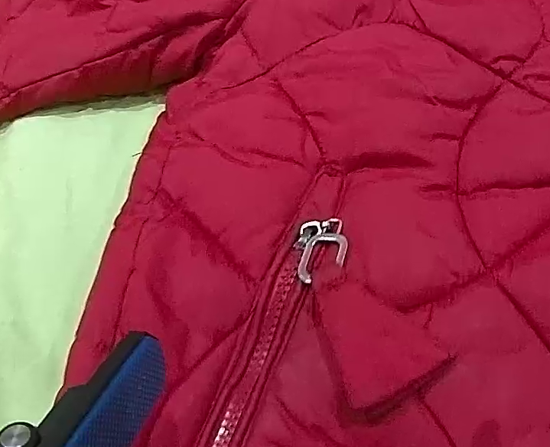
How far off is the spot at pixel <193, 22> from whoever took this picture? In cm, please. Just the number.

26.1

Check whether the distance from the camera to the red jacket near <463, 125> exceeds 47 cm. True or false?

false

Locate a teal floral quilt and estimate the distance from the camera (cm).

not in view

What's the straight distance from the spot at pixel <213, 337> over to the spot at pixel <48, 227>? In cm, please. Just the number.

13.5

